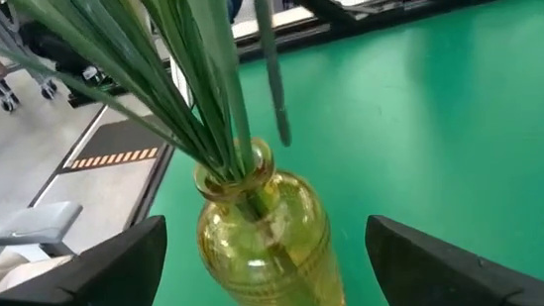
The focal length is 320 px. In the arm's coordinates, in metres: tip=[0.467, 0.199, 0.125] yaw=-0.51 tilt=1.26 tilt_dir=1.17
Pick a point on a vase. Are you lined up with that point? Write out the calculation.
Vase: at (272, 262)
Spot straight below the gripper: below the picture
Error right in the picture ≈ -0.005 m
Error up in the picture ≈ 0.007 m
Picture right, in the arm's axes = (cos(yaw), sin(yaw)) = (cos(-0.51), sin(-0.51)) = (0.873, -0.488)
Picture up, in the arm's axes = (-sin(yaw), cos(yaw)) = (0.488, 0.873)
Move = error right × picture right + error up × picture up = -0.005 × (0.873, -0.488) + 0.007 × (0.488, 0.873) = (-0.001, 0.009) m
Target = tip + move = (0.467, 0.199) + (-0.001, 0.009) = (0.466, 0.208) m
Distance to move = √((-0.001)² + 0.009²) = 0.009 m
Lined up (within 0.02 m)? 0.009 < 0.02, so yes
